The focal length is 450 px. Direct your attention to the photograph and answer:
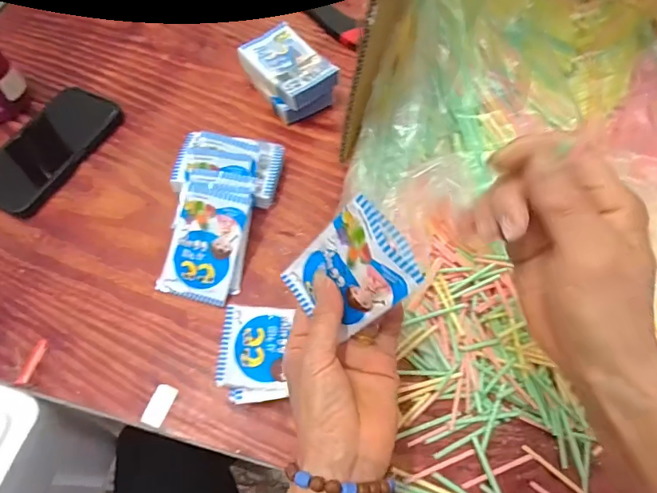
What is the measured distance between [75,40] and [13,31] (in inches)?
3.10

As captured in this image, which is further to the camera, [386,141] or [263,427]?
[386,141]

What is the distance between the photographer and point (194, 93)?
0.55m

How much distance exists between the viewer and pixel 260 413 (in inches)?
14.76

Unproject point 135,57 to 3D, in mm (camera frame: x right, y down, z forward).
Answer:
(-249, -245, 579)

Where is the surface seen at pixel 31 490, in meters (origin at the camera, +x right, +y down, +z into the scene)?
(-0.259, 0.212, 0.390)

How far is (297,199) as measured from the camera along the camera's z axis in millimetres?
479

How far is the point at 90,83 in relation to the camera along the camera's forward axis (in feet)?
1.79

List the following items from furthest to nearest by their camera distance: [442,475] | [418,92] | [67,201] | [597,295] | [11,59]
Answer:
1. [11,59]
2. [67,201]
3. [418,92]
4. [442,475]
5. [597,295]

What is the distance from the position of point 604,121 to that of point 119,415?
0.52 m

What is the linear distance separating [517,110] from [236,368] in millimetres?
360

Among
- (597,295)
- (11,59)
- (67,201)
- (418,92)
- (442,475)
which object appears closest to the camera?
(597,295)

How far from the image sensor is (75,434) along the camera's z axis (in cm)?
45.0

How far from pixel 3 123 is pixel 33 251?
176 mm

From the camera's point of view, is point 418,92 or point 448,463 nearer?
point 448,463

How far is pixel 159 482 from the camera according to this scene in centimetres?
47.9

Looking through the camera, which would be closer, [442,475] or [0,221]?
[442,475]

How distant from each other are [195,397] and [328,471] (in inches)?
6.64

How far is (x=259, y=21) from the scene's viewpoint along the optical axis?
0.62 metres

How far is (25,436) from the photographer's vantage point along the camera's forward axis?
1.180ft

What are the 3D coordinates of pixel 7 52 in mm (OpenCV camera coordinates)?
(-402, -243, 559)

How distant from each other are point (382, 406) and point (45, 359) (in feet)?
0.98

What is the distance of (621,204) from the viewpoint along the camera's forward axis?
0.21 m
